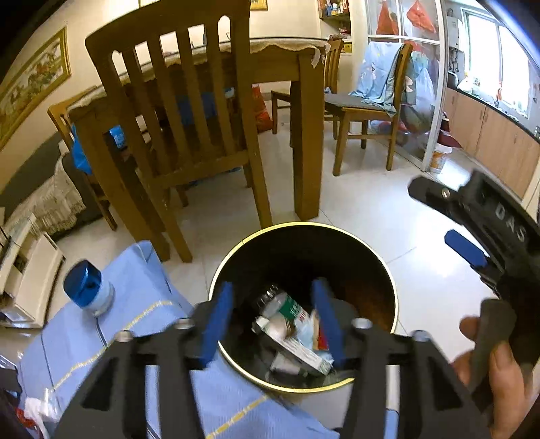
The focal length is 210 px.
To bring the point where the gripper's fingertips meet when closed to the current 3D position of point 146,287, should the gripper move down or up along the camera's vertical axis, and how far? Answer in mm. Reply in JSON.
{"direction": "down", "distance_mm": 35}

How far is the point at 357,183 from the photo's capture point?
111.6 cm

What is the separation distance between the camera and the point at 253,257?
31.6 centimetres

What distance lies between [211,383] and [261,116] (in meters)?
1.972

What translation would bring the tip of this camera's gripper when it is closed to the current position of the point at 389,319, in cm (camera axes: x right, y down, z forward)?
(14.6, 7.1, 7.9)

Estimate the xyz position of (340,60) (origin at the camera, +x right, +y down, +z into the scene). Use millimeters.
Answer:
(590, -1482, 1248)

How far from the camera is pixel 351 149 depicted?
4.683 feet

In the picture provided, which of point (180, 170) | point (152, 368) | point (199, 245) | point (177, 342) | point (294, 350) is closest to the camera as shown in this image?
point (177, 342)

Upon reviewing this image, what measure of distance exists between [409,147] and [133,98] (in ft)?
5.803

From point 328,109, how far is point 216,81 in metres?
0.817

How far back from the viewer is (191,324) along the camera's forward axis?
0.075 meters

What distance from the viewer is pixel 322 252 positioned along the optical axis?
0.333 metres

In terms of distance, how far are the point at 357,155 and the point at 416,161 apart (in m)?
0.492

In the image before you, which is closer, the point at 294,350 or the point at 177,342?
the point at 177,342

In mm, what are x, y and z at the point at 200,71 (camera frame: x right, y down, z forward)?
(-179, -410, 383)

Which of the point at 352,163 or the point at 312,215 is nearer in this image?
the point at 312,215

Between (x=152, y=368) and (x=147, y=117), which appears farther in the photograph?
(x=147, y=117)

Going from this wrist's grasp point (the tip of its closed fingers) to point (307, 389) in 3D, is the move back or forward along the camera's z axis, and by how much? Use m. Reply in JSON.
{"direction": "forward", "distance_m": 0.028}

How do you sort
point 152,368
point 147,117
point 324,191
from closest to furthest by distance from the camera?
point 152,368 → point 147,117 → point 324,191

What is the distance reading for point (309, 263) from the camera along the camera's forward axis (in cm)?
35.1

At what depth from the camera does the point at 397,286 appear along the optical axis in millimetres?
663

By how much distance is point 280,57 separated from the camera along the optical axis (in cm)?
43.6

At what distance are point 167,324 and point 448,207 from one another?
0.873ft

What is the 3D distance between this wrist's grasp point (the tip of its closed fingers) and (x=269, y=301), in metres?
0.226

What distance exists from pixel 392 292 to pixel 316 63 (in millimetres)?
636

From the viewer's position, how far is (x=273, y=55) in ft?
1.393

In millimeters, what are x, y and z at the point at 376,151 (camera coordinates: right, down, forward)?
(833, -651, 1406)
